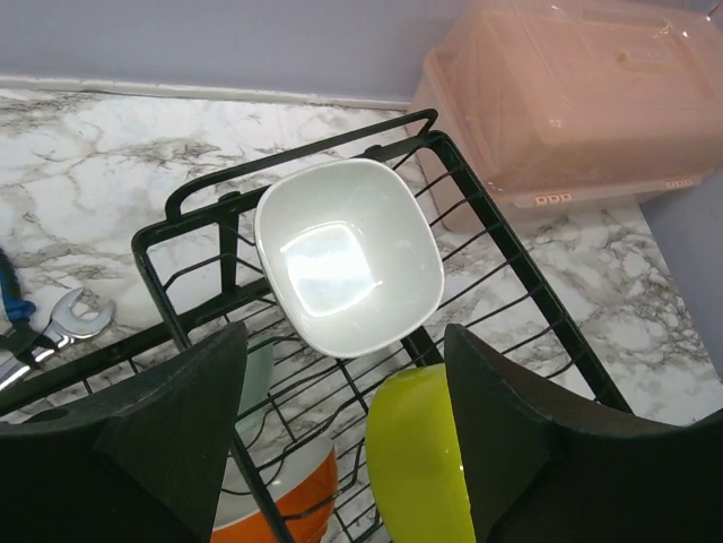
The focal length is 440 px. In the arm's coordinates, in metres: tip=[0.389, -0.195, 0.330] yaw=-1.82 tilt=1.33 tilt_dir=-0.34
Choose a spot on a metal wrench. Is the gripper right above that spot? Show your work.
Metal wrench: pixel (66, 328)
Spot straight below the gripper: (249, 431)
Error right in the image ≈ -0.171 m
Error up in the image ≈ 0.080 m
Image right, in the arm's axes = (cos(yaw), sin(yaw)) = (cos(-1.82), sin(-1.82)) = (-0.247, -0.969)
Image up, in the arm's axes = (-sin(yaw), cos(yaw)) = (0.969, -0.247)
Move = error right × image right + error up × image up = -0.171 × (-0.247, -0.969) + 0.080 × (0.969, -0.247) = (0.120, 0.146) m
Target = tip + move = (0.389, -0.195) + (0.120, 0.146) = (0.509, -0.049) m
Length of the move = √(0.120² + 0.146²) = 0.189 m
Lined up (within 0.02 m)? 0.189 ≥ 0.02, so no
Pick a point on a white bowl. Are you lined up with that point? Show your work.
White bowl: pixel (350, 255)
Spot straight below the gripper: (249, 431)
Error right in the image ≈ 0.029 m
Error up in the image ≈ 0.080 m
Image right, in the arm's axes = (cos(yaw), sin(yaw)) = (cos(-1.82), sin(-1.82)) = (-0.247, -0.969)
Image up, in the arm's axes = (-sin(yaw), cos(yaw)) = (0.969, -0.247)
Move = error right × image right + error up × image up = 0.029 × (-0.247, -0.969) + 0.080 × (0.969, -0.247) = (0.070, -0.048) m
Target = tip + move = (0.389, -0.195) + (0.070, -0.048) = (0.459, -0.243) m
Length of the move = √(0.070² + (-0.048)²) = 0.085 m
Lined up (within 0.02 m)? 0.085 ≥ 0.02, so no
